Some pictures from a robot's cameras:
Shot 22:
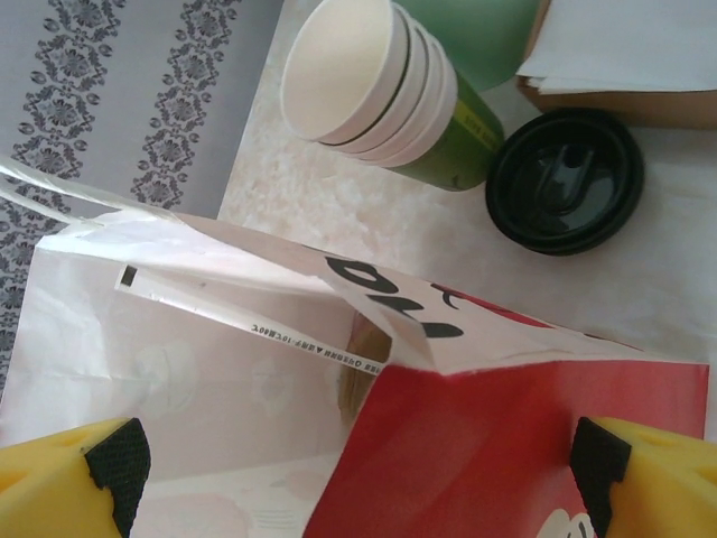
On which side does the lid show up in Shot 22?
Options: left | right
right
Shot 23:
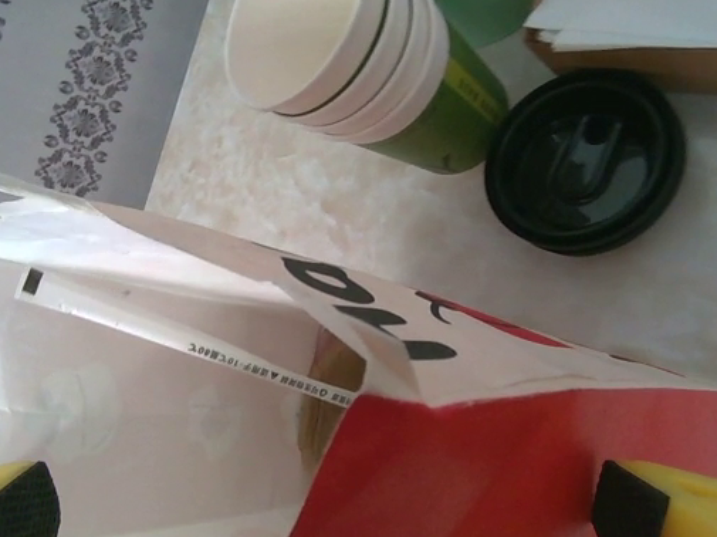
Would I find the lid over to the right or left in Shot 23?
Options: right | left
right
